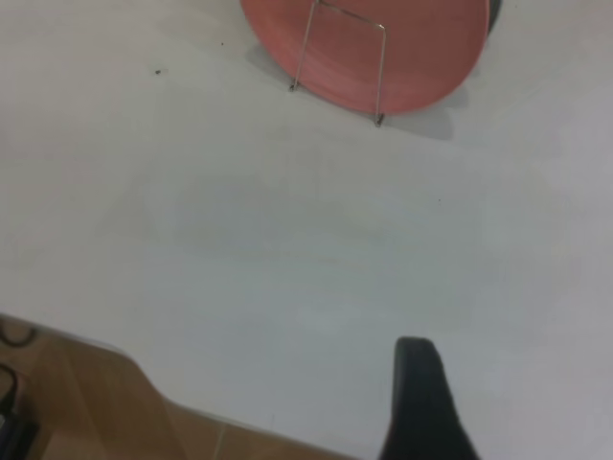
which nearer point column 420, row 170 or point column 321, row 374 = point column 321, row 374
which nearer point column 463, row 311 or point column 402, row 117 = point column 463, row 311
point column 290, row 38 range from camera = 508 mm
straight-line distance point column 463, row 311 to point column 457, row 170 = 126 mm
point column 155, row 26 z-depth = 542 mm
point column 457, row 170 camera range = 495 mm
